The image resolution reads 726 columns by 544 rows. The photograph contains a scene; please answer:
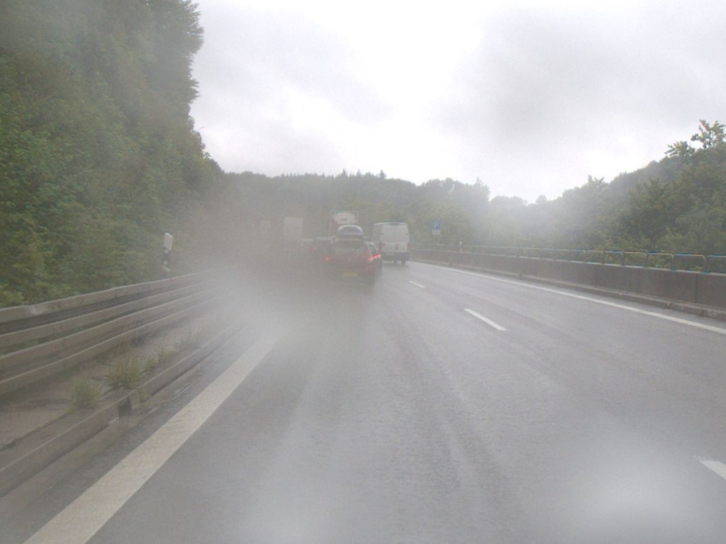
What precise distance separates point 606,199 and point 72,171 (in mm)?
59090

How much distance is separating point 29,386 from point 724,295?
1793cm

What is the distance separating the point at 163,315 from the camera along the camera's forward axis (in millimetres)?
16034

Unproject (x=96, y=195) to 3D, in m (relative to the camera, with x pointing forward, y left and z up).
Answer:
(18.87, 4.49, 1.23)

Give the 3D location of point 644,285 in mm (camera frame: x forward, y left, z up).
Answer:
(31102, -7997, -356)

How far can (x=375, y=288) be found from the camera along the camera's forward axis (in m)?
35.1

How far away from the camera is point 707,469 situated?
7514 mm

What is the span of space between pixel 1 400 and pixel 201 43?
68.5 m

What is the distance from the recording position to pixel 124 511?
6406mm

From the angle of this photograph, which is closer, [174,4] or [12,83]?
[12,83]

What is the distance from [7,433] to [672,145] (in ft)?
155

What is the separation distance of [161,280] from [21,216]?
8.61ft

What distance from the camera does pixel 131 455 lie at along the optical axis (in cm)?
805

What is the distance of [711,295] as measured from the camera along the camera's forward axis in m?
25.4

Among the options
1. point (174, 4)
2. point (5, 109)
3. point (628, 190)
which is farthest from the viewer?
point (174, 4)

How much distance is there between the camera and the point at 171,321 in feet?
53.7

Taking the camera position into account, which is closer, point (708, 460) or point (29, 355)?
point (708, 460)

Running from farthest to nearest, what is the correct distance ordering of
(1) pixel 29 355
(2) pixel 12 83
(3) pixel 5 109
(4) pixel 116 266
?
(2) pixel 12 83 → (3) pixel 5 109 → (4) pixel 116 266 → (1) pixel 29 355

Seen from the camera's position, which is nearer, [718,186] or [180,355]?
[180,355]

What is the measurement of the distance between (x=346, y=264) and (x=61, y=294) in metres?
22.7

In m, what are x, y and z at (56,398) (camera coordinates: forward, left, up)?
(9.82, 2.66, -1.05)

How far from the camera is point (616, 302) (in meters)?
28.5

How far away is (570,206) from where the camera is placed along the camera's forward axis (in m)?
73.0
